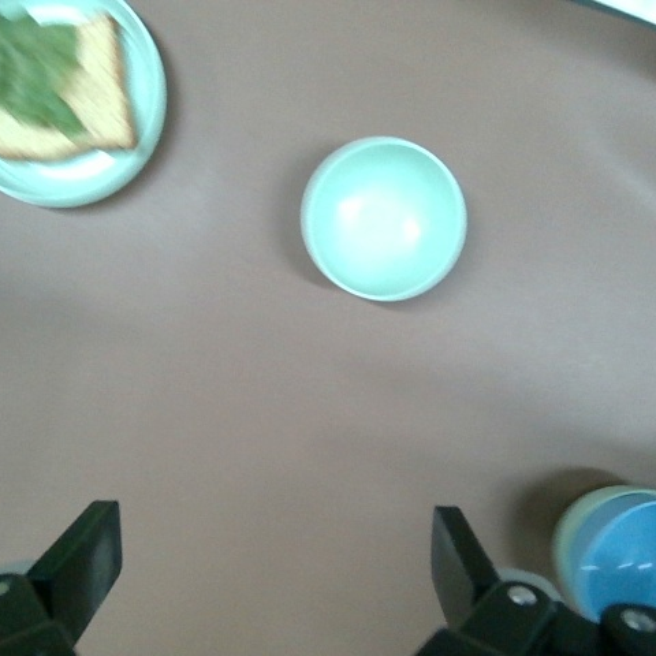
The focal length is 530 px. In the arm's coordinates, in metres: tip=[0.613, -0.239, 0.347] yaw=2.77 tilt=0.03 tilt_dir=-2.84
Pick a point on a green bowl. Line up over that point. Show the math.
Green bowl: pixel (574, 541)
Spot straight below the gripper: (292, 372)
Error right in the picture ≈ 0.248 m
Error up in the picture ≈ -0.150 m
Picture right, in the arm's axes = (cos(yaw), sin(yaw)) = (cos(2.77), sin(2.77)) = (-0.932, 0.363)
Picture up, in the arm's axes = (-sin(yaw), cos(yaw)) = (-0.363, -0.932)
Move = error right × picture right + error up × picture up = 0.248 × (-0.932, 0.363) + (-0.150) × (-0.363, -0.932) = (-0.177, 0.230) m
Goal = tip + move = (0.613, -0.239) + (-0.177, 0.230) = (0.436, -0.009) m
Length of the move = √((-0.177)² + 0.230²) = 0.290 m
Lined up before the move (within 0.02 m)? 0.290 ≥ 0.02, so no
